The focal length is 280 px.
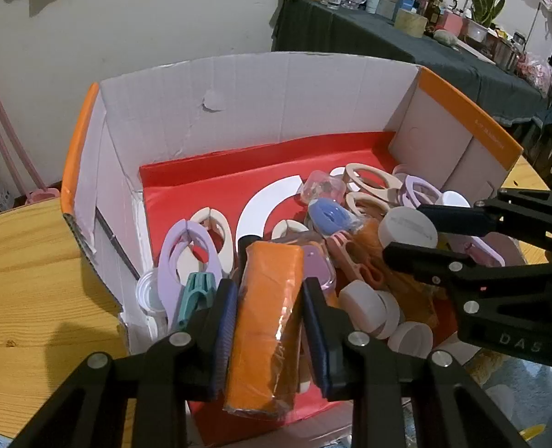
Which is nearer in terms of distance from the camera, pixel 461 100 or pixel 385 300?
pixel 385 300

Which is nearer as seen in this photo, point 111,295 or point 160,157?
point 111,295

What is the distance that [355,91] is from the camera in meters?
0.22

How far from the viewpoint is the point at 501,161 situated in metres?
0.17

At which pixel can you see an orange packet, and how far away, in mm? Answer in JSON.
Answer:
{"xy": [265, 323], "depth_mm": 108}

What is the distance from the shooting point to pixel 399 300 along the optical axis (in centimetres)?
16.3

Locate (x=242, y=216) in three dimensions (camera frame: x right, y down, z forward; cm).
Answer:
(-2.7, -0.6, 22.1)

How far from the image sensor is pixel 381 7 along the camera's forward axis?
738 mm

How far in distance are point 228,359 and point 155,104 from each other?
16.3 cm

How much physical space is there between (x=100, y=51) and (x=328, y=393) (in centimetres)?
111.6

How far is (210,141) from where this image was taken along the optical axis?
0.21 metres

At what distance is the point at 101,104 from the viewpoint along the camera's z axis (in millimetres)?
137

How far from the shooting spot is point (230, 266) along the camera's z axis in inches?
6.83

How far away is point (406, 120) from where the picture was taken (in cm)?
26.2

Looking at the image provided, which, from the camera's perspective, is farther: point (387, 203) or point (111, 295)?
point (387, 203)

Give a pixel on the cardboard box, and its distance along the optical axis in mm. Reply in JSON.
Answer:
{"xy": [276, 98], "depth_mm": 203}

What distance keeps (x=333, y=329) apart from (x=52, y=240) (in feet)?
0.79

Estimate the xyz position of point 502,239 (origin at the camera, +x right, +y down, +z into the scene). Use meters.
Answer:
(0.194, 0.015, 0.184)

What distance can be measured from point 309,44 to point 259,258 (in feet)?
2.94
